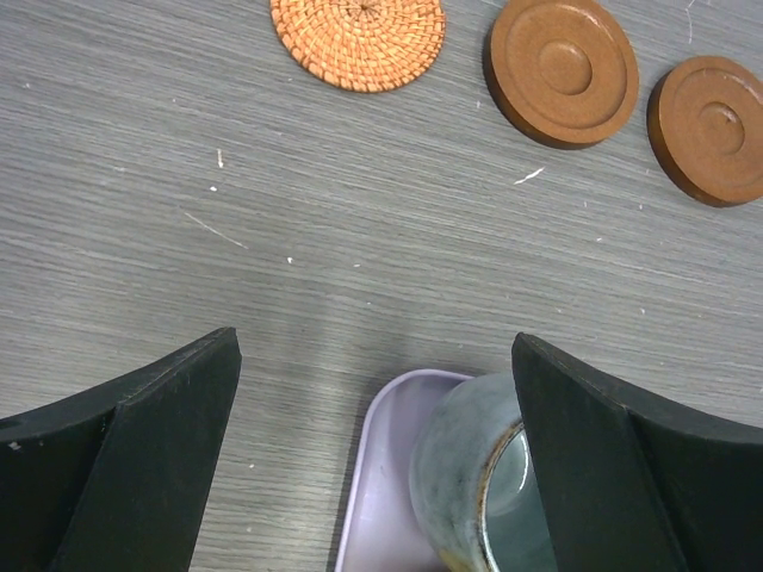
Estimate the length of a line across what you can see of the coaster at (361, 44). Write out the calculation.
Actual size ≈ 9.5 cm
Edges: (285, 45), (440, 45)
Size in pixels = 440 − 285 = 155 px
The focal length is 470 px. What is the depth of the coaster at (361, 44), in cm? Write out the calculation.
Depth = focal length × actual size ÷ size in pixels = 470 × 9.5 ÷ 155 = 28.8 cm
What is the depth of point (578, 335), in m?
0.286
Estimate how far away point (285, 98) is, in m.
0.267
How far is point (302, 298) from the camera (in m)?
0.252
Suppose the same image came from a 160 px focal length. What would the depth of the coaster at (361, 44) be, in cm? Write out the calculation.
Depth = focal length × actual size ÷ size in pixels = 160 × 9.5 ÷ 155 = 9.8 cm
